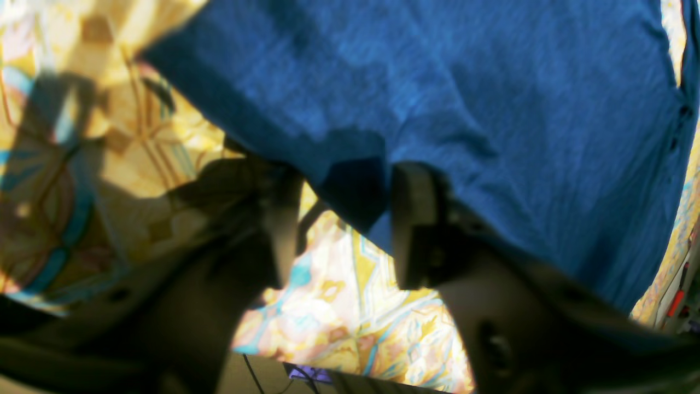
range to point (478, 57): 157 millimetres.
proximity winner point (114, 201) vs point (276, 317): Point (114, 201).
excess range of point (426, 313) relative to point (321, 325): 38 millimetres.
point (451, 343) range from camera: 214 millimetres.
